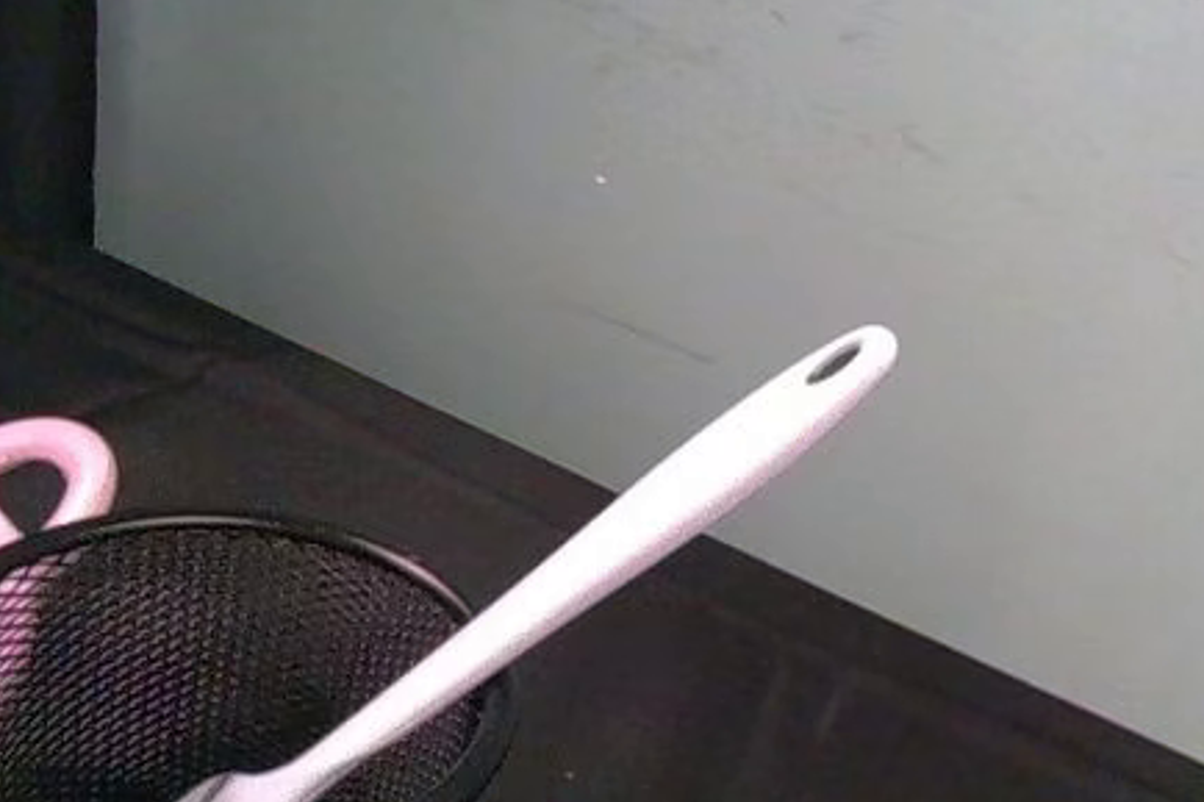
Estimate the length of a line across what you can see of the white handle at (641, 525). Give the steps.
Real size ≈ 14.5 cm
Opposite edges: (292, 787), (894, 336)
Size in pixels = √((894 - 292)² + (787 - 336)²) = 752 px
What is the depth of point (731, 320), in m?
0.737
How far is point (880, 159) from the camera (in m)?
0.669
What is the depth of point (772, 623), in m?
0.410
